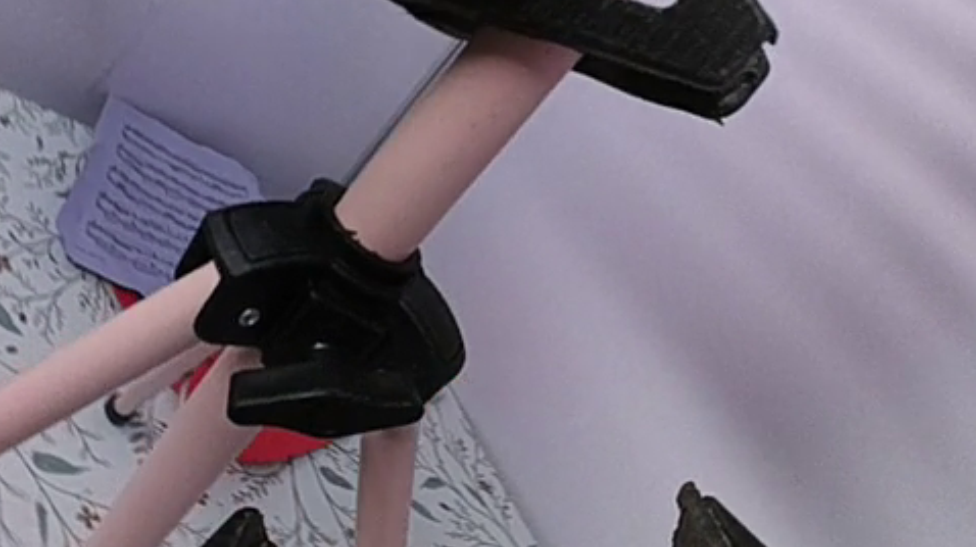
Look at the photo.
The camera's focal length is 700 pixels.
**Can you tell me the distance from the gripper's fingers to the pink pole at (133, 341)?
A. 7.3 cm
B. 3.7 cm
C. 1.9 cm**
A

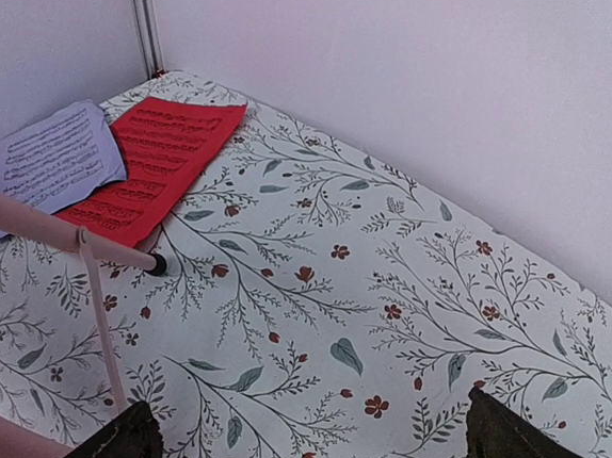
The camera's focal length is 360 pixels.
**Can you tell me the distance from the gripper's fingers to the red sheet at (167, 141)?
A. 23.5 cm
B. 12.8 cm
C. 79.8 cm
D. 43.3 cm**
D

